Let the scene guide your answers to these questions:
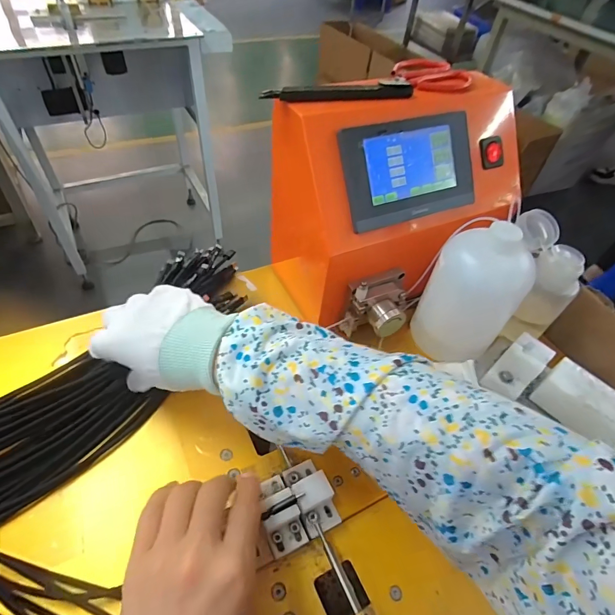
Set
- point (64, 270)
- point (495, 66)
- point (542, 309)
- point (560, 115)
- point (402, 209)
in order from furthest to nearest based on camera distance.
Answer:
point (495, 66) → point (560, 115) → point (64, 270) → point (542, 309) → point (402, 209)

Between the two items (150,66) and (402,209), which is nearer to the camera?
(402,209)

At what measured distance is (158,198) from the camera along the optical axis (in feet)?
5.60

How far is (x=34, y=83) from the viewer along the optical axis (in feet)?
3.60

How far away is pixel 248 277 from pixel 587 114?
2.08m

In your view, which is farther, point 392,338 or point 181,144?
point 181,144

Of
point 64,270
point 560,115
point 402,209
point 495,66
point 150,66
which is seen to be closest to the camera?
point 402,209

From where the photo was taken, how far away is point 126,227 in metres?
1.72

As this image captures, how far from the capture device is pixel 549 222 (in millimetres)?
400

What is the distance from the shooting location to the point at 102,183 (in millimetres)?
1582

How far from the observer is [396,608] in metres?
0.27

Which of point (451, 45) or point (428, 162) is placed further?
point (451, 45)

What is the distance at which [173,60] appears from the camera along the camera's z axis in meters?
1.23

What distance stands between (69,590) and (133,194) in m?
1.67

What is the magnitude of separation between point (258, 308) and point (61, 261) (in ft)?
4.61

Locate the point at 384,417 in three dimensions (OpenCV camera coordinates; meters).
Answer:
(0.043, 0.061, 0.218)

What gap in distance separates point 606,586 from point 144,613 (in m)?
0.21

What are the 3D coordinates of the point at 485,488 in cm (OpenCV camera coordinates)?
(8.8, 9.0, 19.5)

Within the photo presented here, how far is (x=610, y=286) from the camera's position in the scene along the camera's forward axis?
57.29 inches

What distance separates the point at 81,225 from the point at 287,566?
1717mm

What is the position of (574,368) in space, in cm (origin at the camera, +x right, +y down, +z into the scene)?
(24.0, 5.5, 35.4)

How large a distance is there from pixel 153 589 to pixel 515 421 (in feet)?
0.68

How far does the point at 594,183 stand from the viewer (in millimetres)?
2025
